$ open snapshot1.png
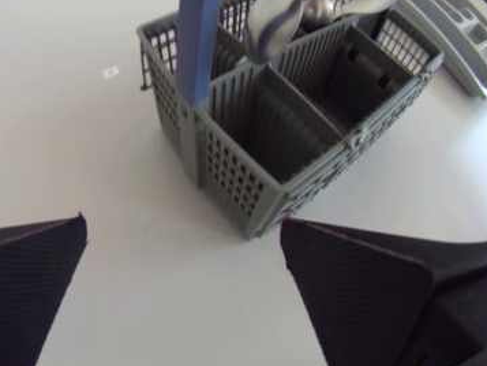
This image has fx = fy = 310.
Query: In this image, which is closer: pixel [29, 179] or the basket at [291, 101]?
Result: the basket at [291, 101]
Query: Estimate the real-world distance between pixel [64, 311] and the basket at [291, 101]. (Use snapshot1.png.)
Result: about 9.2 inches
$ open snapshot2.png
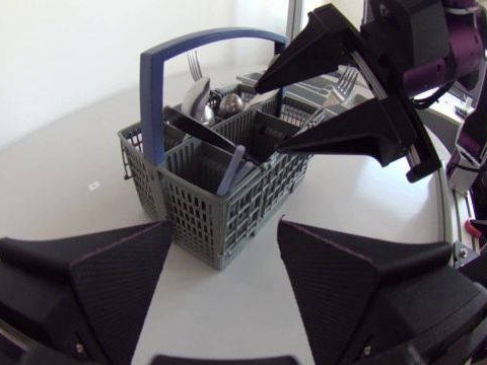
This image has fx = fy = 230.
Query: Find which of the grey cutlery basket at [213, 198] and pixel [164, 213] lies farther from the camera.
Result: pixel [164, 213]
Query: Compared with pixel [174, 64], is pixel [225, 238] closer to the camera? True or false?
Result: true
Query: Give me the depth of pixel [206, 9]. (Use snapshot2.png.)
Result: about 28.3 inches
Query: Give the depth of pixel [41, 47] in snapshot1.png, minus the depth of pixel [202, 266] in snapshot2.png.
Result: 3.3 inches
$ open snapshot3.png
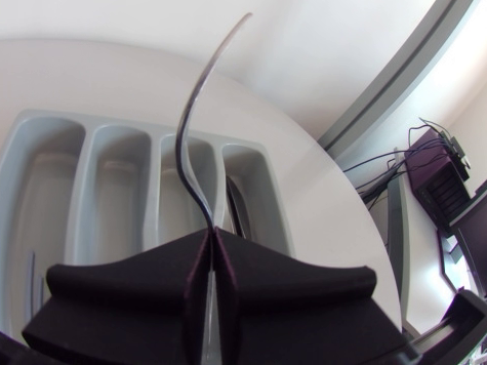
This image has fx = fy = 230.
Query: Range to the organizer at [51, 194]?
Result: about 6.9 inches
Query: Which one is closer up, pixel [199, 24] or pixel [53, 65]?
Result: pixel [53, 65]
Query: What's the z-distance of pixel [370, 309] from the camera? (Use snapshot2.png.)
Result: about 1.8 inches
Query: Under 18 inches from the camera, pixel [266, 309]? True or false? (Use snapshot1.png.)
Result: true
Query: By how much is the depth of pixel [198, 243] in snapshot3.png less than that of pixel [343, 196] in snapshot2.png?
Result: 10.4 inches
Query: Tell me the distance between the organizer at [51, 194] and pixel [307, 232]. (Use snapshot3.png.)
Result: about 12.8 inches
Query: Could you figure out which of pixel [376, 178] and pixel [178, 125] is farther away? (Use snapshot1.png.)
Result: pixel [376, 178]
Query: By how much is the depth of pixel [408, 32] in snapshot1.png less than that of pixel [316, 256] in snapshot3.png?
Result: 2.8 inches
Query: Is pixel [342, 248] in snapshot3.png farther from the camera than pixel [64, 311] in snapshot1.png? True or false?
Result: true
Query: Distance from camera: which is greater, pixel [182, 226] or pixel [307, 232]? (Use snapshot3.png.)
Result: pixel [307, 232]
